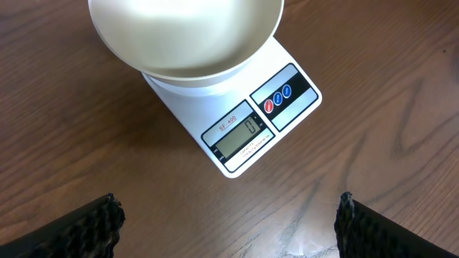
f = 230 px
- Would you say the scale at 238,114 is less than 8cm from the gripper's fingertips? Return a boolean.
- false
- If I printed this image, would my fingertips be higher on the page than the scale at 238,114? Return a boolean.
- false
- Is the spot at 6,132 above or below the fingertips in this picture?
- above
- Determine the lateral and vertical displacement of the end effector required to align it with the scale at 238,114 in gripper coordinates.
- 0.9cm to the right, then 2.9cm down
